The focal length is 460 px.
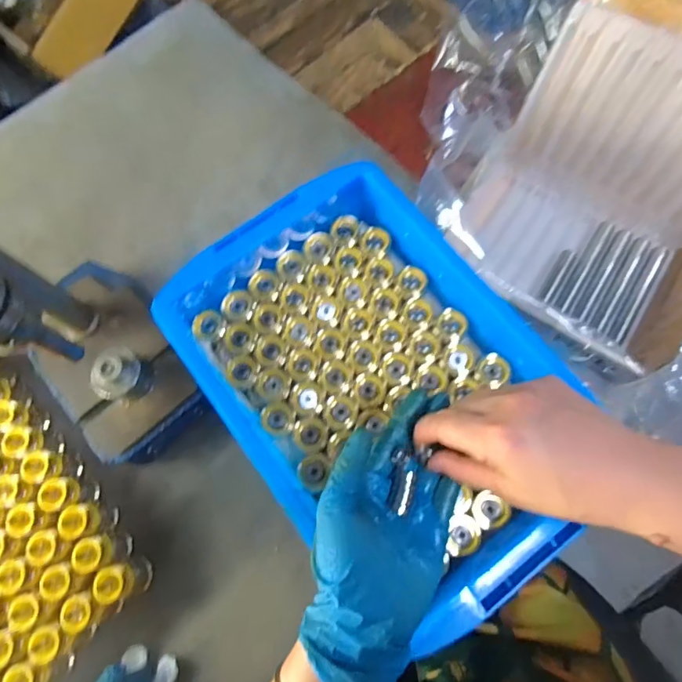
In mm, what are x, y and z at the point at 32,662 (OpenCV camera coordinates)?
(-250, 260, 374)

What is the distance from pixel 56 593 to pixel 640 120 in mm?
668

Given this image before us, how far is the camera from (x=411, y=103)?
0.582 metres

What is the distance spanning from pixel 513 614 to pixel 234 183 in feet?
1.785

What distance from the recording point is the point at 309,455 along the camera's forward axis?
1.327 ft

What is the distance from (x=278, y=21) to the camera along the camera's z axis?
665 mm

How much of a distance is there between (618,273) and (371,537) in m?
0.388

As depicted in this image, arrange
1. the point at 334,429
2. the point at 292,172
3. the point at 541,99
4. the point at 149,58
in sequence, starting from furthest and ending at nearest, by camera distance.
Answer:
the point at 149,58 > the point at 292,172 > the point at 541,99 > the point at 334,429

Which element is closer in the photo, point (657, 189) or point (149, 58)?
point (657, 189)

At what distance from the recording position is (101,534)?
16.31 inches

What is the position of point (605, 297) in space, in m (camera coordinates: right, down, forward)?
(0.271, -0.045, 0.473)

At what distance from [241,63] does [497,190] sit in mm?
358

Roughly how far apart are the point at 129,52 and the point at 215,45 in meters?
0.139

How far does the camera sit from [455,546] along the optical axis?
0.369 m

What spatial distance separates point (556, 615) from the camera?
0.428 m

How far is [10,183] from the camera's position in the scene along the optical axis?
550mm

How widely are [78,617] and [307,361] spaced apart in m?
0.283

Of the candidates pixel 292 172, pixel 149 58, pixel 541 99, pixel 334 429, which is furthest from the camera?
pixel 149 58

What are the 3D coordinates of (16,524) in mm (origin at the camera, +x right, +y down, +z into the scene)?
(-286, 162, 406)

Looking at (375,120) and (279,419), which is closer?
(279,419)

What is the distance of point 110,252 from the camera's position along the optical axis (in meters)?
0.515

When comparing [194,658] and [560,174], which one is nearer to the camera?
[194,658]

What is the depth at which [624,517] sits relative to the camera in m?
0.233
